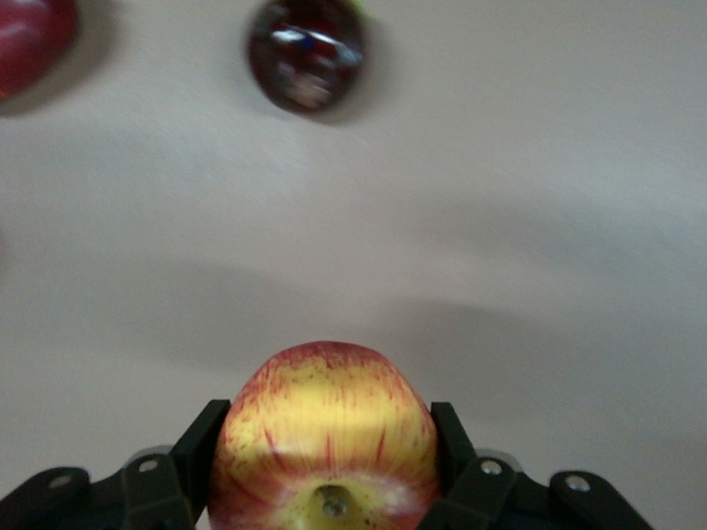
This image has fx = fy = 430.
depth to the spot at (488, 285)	26cm.
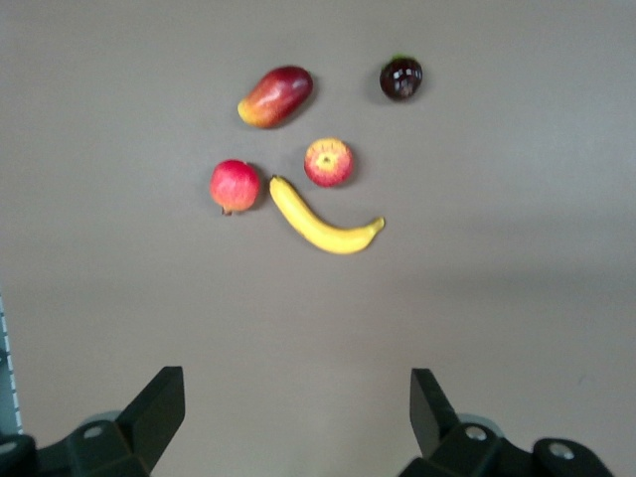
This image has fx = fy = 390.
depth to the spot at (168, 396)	14cm.
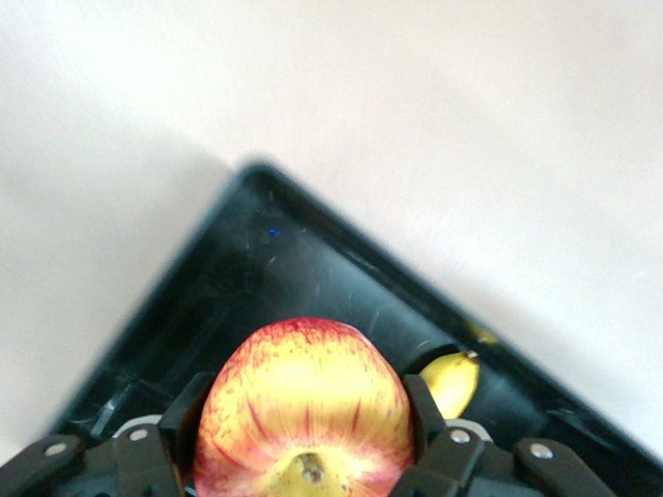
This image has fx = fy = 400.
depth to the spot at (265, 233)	29cm.
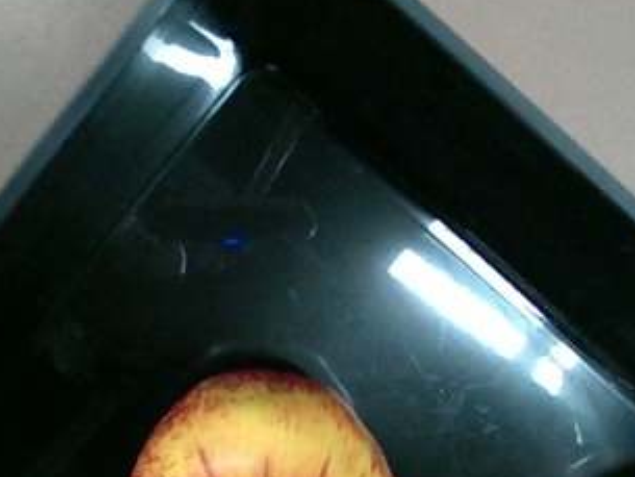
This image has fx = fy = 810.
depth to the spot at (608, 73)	26cm.
